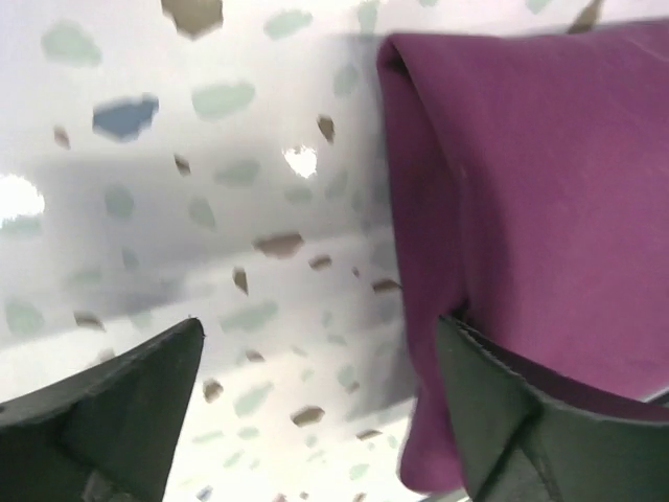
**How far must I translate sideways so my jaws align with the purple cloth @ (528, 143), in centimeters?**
Right by 6.9 centimeters

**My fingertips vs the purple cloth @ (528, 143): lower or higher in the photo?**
Lower

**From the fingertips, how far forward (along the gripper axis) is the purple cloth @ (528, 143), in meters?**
0.032 meters

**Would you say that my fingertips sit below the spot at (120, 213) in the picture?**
Yes

